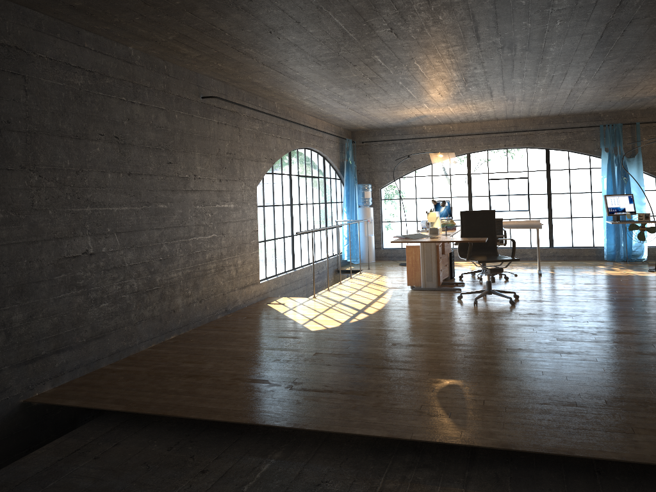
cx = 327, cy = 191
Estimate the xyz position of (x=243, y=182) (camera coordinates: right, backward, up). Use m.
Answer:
(-0.98, -6.54, 0.10)

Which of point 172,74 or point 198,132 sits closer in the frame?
point 172,74

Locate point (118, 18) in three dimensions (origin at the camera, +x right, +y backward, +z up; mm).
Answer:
(-1470, -3961, 1211)

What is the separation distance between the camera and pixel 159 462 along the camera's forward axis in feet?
9.18

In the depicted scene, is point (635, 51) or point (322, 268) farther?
point (322, 268)

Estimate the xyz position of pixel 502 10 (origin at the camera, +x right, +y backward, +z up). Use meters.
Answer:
(1.26, -4.09, 1.30)

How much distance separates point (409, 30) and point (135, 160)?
8.12ft

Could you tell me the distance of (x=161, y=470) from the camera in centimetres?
272

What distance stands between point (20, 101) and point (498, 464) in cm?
347

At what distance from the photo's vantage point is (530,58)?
18.3 ft

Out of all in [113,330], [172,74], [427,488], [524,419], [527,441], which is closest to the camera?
[427,488]

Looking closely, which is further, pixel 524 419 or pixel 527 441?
pixel 524 419

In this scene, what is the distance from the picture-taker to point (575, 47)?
5195 millimetres

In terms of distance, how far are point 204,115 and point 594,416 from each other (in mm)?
4331

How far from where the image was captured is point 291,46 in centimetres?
483

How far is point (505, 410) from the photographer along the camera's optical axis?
10.2ft

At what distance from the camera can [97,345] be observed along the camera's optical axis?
4.19m

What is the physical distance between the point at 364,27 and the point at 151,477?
332cm

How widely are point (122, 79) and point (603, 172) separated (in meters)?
8.02

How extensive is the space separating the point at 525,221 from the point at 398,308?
11.6 ft

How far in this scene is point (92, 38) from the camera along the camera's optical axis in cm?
427

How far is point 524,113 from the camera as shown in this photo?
30.9ft

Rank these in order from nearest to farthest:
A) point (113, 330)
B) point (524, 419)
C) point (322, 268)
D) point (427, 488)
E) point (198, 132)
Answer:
1. point (427, 488)
2. point (524, 419)
3. point (113, 330)
4. point (198, 132)
5. point (322, 268)
